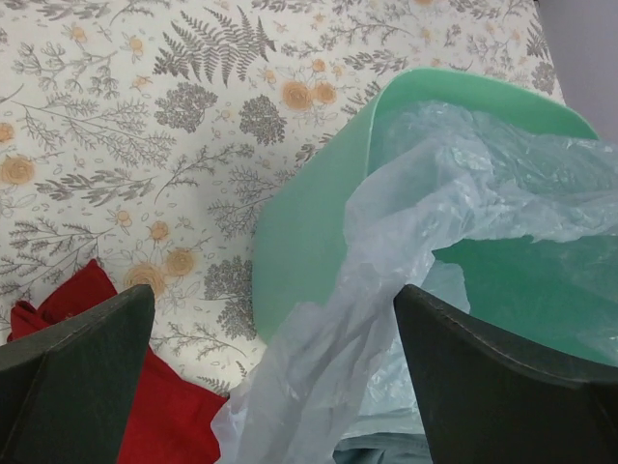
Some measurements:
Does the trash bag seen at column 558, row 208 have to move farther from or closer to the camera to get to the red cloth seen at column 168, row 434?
Farther
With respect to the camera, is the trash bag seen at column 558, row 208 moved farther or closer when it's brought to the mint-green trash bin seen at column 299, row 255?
Farther
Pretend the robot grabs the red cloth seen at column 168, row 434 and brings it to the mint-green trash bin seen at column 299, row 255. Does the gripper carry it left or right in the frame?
Right
